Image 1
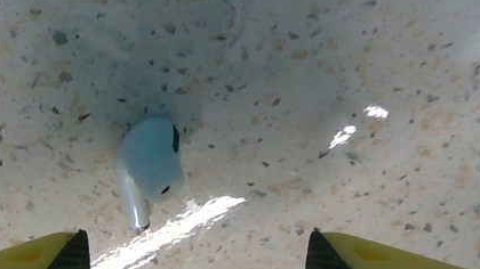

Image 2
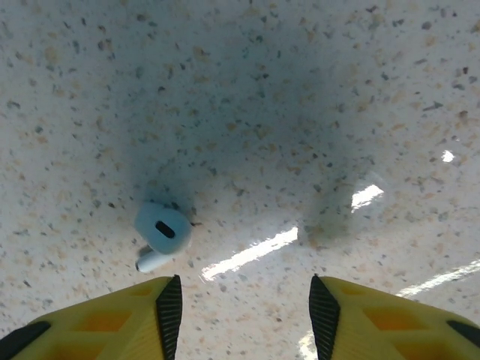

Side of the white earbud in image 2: left.
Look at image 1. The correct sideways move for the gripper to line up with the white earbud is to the left.
